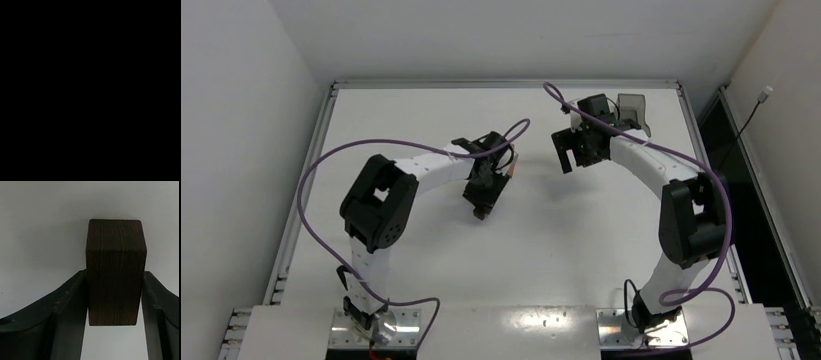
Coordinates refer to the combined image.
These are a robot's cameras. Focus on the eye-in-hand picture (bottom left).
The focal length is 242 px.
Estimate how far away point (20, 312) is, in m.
0.084
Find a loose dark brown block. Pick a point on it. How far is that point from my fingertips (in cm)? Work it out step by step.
Where the fingertips would meet: at (113, 275), depth ≈ 14.9 cm
Loose dark brown block: at (115, 254), depth ≈ 11.4 cm
Forward = object depth - fingertip depth = 11.4 - 14.9 = -3.5 cm
Right of the fingertips ≈ 0.2 cm
Down from the fingertips ≈ -1.4 cm
Total distance = √(forward² + right² + down²) = √((-3.5)² + 0.2² + (-1.4)²) = 3.8 cm
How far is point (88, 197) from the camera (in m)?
0.129
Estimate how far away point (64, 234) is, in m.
0.142
